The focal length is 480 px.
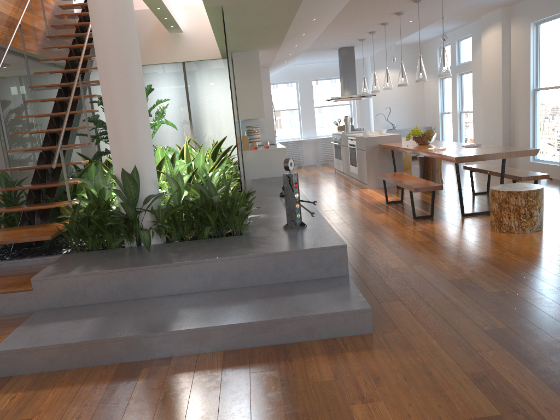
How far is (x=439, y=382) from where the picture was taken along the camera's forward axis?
221 centimetres

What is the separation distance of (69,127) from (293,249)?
314 cm

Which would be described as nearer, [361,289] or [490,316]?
[490,316]

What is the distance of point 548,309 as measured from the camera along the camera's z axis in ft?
9.38

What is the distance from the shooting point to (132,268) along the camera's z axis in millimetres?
3199

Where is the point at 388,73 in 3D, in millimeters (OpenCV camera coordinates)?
(1670, -2109, 7497)

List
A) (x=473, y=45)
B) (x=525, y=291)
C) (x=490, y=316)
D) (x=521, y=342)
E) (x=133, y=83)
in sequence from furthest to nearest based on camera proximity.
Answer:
(x=473, y=45) → (x=133, y=83) → (x=525, y=291) → (x=490, y=316) → (x=521, y=342)

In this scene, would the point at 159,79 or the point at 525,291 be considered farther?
the point at 159,79

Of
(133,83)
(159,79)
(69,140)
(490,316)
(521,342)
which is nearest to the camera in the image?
(521,342)

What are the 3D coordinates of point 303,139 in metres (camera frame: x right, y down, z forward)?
(0.60, -1.79, 12.33)

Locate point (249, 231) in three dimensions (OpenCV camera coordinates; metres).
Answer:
(-0.25, 0.18, 3.94)

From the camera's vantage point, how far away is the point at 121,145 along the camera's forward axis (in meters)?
3.67

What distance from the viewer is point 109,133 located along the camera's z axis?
3.72 meters

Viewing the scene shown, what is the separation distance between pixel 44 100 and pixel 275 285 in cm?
357

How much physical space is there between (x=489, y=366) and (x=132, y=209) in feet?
8.42

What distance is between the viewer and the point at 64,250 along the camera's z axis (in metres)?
3.97

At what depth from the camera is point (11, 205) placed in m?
4.61

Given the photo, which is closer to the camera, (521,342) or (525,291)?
(521,342)

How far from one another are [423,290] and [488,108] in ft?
21.3

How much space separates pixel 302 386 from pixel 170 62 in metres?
6.49

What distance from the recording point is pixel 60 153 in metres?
4.04

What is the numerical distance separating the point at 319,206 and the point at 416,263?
9.68 ft

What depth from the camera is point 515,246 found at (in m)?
4.12
